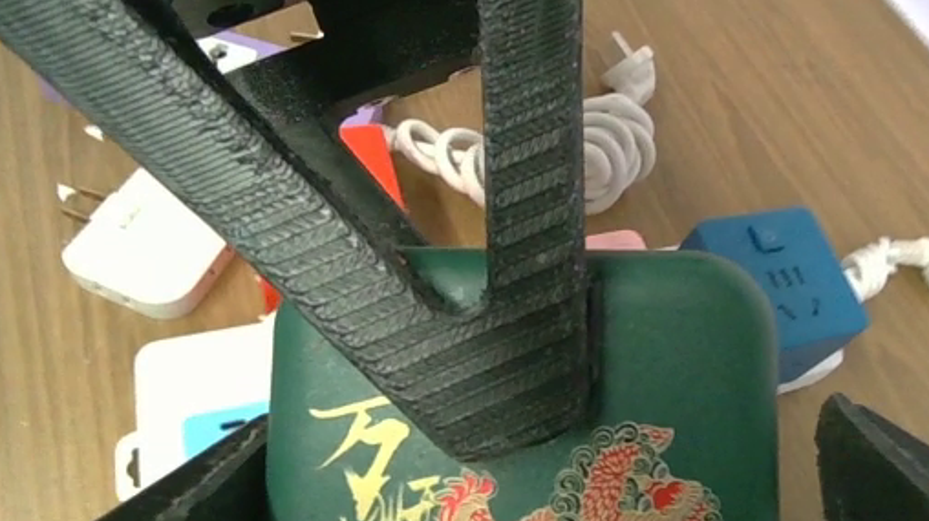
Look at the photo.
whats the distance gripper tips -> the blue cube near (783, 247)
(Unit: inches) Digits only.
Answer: 8.6
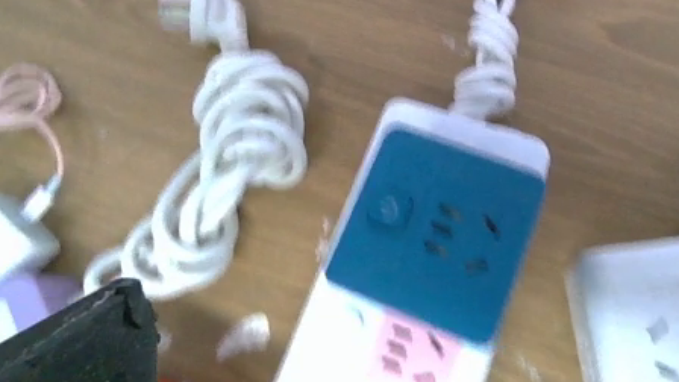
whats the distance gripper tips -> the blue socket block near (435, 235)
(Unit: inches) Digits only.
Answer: 3.8
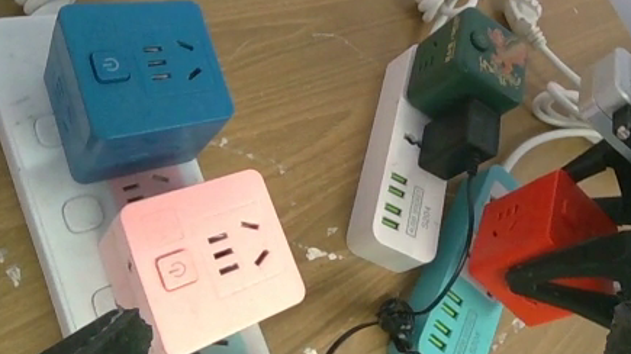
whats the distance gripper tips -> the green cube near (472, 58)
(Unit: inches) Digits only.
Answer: 10.8
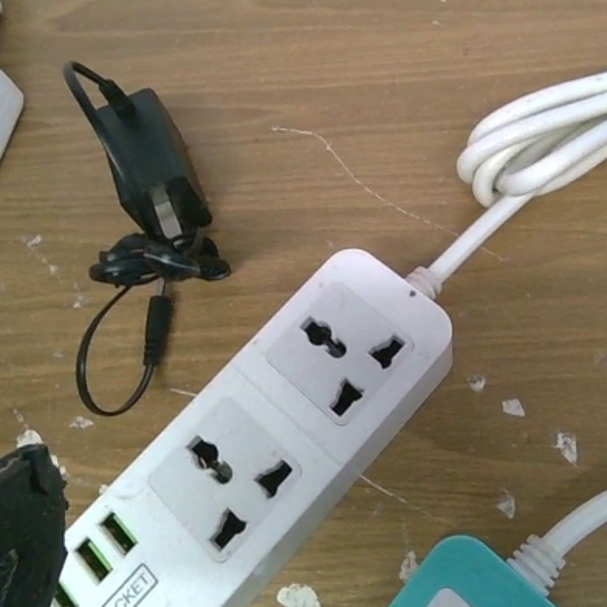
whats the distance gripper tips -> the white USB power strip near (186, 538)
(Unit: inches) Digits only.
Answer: 3.8
